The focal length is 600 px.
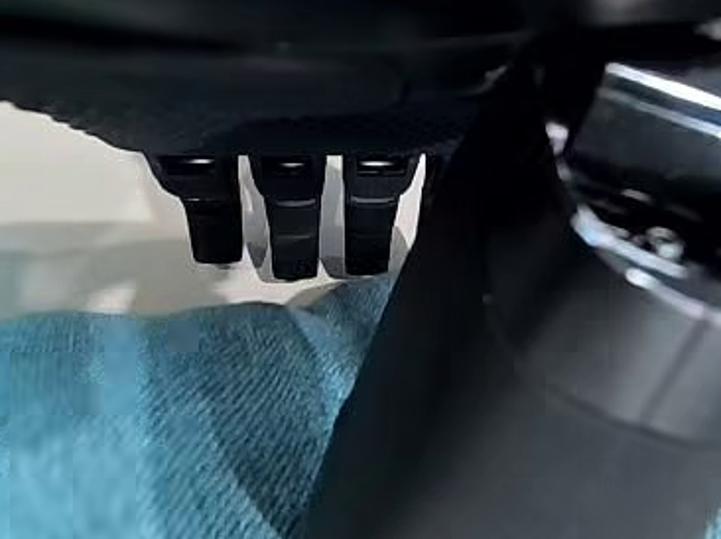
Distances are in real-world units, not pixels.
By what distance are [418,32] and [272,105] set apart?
0.067ft

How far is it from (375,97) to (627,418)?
45 mm

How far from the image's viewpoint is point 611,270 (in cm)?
5.3

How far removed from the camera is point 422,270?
0.075 m

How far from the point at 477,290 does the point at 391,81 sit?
0.086 ft

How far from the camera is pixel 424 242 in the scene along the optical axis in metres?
0.076

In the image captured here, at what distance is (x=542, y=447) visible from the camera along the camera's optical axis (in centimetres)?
6.3

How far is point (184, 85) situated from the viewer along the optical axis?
0.210 feet

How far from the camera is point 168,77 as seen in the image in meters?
0.062

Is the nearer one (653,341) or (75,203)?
(653,341)

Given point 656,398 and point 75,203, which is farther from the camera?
point 75,203

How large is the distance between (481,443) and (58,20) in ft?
0.198

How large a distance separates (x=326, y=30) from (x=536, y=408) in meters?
0.043

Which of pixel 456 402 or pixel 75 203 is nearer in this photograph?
pixel 456 402

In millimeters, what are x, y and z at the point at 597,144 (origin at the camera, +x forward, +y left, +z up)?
(61, -24, 13)

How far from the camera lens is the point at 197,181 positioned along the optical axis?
11.0 centimetres

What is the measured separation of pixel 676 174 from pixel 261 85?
4.5 cm

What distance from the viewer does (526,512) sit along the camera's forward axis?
0.069 meters

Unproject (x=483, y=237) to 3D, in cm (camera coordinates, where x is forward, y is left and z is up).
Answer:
(6.3, -1.3, 0.4)

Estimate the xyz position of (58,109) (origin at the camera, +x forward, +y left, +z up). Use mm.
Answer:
(73, 38, 20)

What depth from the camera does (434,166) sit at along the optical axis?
10.4 cm
